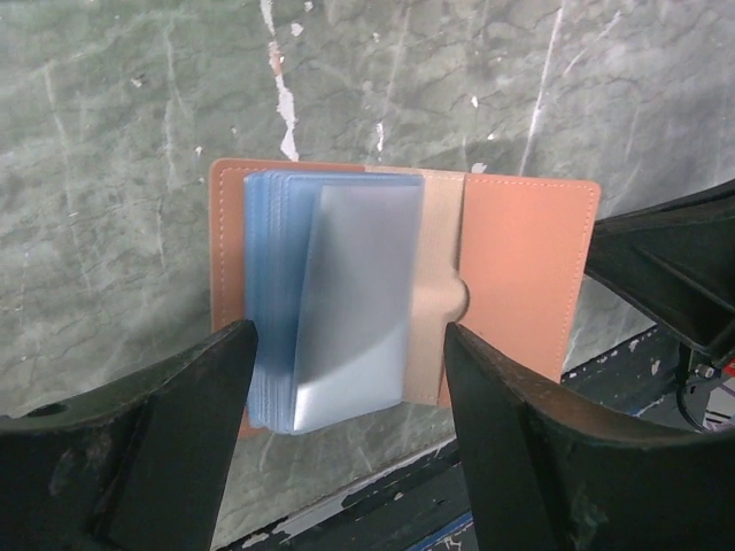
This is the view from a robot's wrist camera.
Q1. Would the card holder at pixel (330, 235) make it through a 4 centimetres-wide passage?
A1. Nope

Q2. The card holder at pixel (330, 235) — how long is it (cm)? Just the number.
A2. 9.3

